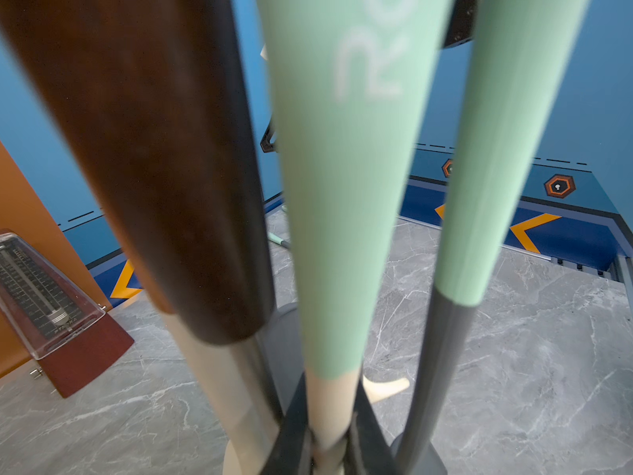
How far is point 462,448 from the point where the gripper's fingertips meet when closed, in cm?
28.4

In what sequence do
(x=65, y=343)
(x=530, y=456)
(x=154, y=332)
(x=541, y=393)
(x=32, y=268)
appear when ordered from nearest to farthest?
(x=530, y=456)
(x=541, y=393)
(x=32, y=268)
(x=65, y=343)
(x=154, y=332)

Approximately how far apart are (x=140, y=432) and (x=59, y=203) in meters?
0.338

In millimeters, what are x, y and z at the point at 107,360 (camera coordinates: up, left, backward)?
(-165, 299, -399)

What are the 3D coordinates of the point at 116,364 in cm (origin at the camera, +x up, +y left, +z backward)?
(-17.3, 29.0, -40.5)

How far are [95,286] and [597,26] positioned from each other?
3.026ft

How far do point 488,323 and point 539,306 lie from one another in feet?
0.320

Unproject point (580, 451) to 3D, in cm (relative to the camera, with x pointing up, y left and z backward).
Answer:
(-20.7, -27.4, -26.1)

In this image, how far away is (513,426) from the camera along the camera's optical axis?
0.284 meters

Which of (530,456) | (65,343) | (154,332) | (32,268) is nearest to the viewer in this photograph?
(530,456)

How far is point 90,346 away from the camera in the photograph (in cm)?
38.2

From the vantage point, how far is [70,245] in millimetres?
453

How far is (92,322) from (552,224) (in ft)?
2.673

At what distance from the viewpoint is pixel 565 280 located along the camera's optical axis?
440mm

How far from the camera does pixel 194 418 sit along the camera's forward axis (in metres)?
0.333

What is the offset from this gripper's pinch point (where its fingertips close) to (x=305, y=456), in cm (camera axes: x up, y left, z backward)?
(-0.2, 0.8, 2.8)

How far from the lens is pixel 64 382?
0.367 m

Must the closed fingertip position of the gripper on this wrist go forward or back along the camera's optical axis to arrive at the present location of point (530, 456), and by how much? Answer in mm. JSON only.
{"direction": "forward", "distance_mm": 167}

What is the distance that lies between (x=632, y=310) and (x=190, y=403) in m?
0.651

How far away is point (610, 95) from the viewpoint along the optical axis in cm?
40.3

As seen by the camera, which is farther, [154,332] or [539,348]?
[154,332]

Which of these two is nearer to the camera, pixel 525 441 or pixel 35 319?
pixel 525 441

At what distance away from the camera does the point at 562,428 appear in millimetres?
277

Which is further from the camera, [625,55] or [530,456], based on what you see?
[625,55]

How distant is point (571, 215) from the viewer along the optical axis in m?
0.493

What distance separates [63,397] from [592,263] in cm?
90.7

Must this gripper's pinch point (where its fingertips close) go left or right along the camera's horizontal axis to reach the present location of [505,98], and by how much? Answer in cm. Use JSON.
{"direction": "right", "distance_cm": 2.4}
